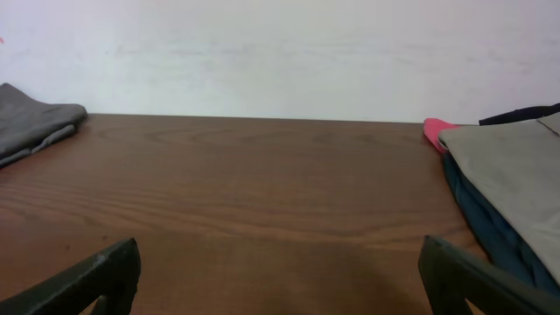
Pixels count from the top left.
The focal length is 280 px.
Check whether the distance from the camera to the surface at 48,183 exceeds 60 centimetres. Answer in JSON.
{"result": false}
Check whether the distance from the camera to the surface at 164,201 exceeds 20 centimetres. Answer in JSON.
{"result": true}
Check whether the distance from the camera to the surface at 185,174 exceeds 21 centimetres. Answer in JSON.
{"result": true}
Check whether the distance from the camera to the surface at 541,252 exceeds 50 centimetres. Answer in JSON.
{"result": false}
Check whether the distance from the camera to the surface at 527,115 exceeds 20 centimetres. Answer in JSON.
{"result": true}
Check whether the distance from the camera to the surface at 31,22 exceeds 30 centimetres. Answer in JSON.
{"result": true}
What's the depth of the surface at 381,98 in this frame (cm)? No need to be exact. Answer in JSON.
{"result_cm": 55}
